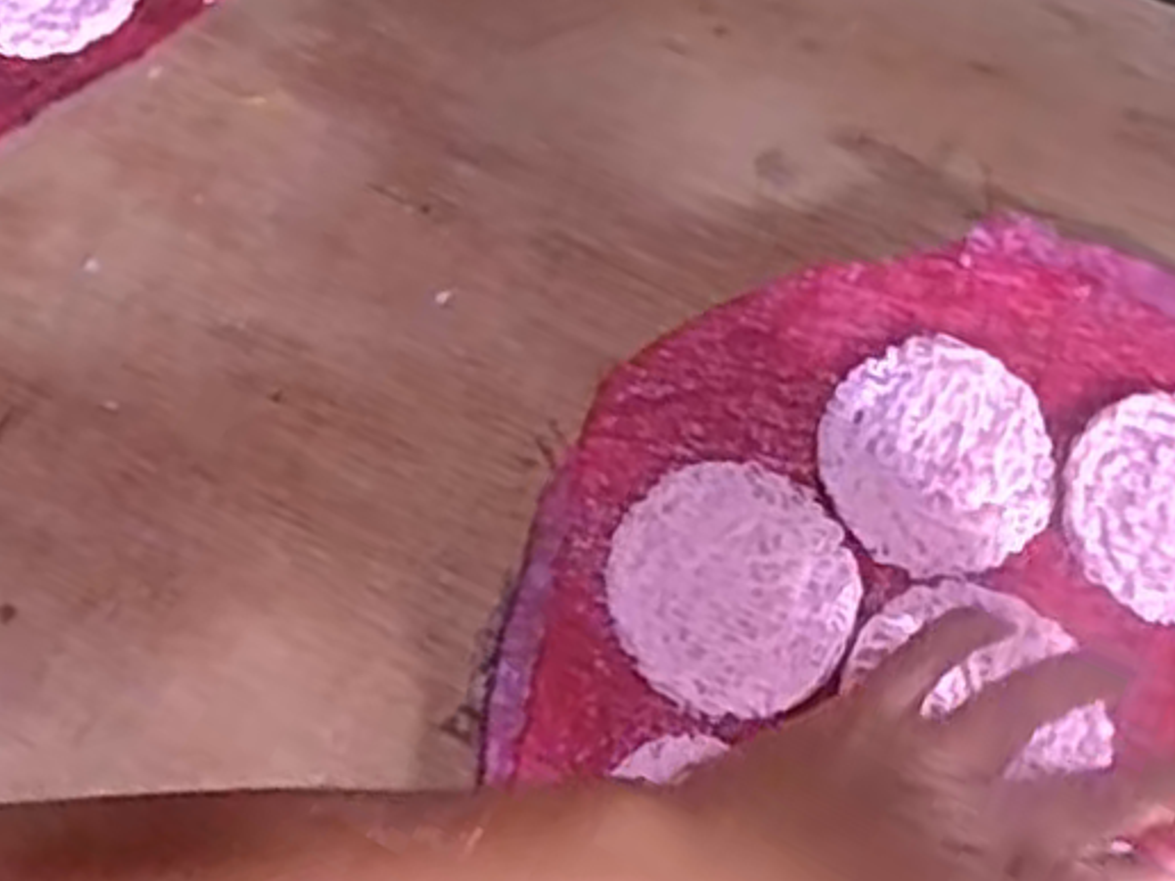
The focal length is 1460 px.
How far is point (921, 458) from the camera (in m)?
0.492
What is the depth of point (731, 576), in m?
0.473
